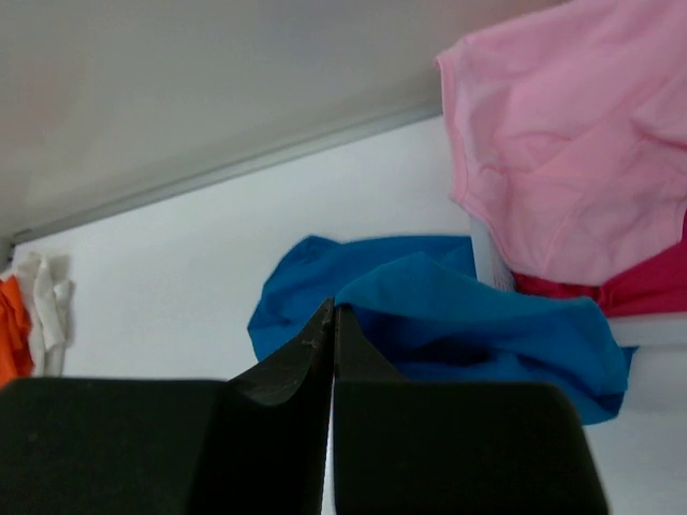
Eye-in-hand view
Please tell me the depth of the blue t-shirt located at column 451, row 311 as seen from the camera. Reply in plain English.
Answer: Depth: 15 centimetres.
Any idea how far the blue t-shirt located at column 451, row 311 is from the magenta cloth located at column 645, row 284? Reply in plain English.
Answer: Around 35 centimetres, point to point.
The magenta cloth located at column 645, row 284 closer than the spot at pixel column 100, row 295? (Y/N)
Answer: Y
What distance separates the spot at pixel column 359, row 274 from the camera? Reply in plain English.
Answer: Around 52 centimetres.
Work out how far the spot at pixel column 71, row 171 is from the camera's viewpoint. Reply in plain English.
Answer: Estimated at 66 centimetres.
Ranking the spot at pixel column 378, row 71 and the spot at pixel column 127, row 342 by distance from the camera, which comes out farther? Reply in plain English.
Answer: The spot at pixel column 127, row 342 is farther.
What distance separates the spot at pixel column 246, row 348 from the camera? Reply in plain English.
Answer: I'd estimate 55 centimetres.
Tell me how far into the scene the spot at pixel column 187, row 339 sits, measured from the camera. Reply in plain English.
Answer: Roughly 59 centimetres from the viewpoint.
